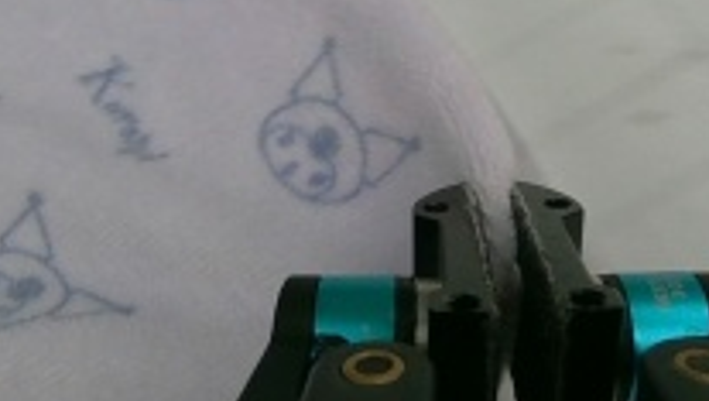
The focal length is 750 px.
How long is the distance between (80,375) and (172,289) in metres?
0.018

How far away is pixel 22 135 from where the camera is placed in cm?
14.2

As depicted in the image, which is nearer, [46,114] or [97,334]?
[97,334]

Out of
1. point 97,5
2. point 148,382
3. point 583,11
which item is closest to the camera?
point 148,382

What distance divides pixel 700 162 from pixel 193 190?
0.282 feet

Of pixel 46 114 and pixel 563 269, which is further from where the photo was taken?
pixel 46 114

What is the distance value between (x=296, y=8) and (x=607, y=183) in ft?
0.218

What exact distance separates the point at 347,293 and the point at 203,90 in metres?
0.068

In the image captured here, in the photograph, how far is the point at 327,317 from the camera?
84 millimetres

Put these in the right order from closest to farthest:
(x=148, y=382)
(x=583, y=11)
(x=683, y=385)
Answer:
(x=683, y=385), (x=148, y=382), (x=583, y=11)

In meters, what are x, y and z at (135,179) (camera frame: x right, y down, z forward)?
(-0.037, -0.003, 0.131)

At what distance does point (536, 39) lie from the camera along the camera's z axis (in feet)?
0.452

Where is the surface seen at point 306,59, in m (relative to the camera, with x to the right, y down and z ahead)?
(-0.008, -0.025, 0.137)

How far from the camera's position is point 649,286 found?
8.0 centimetres

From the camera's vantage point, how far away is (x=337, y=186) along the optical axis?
4.79 inches

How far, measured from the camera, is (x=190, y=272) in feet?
0.388

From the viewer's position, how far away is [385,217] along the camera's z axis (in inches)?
4.60

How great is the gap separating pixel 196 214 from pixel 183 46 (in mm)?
40

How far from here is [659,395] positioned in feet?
0.211

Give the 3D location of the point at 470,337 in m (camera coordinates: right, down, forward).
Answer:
(0.012, 0.015, 0.078)

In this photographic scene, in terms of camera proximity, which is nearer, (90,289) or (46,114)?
(90,289)

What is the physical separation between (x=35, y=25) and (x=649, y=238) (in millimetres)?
128

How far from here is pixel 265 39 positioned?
14.2cm
